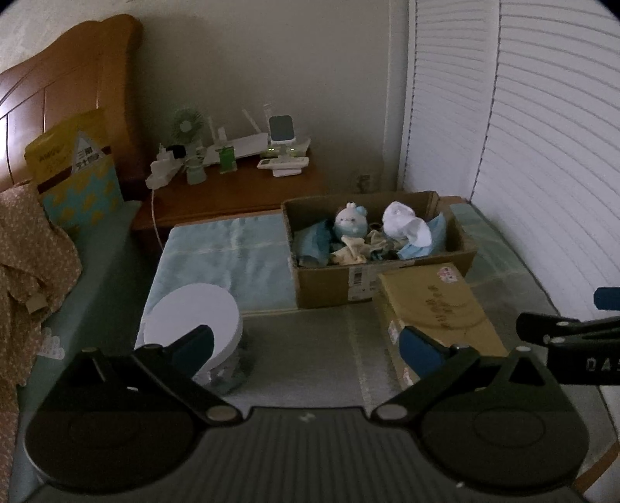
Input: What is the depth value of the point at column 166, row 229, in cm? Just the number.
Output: 61.6
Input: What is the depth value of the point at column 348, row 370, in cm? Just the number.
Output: 27.4
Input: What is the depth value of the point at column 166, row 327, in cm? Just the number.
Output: 23.9
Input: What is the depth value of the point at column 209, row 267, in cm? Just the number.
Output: 39.4
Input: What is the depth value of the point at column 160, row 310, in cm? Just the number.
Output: 25.3
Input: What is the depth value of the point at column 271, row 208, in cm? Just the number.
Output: 62.5
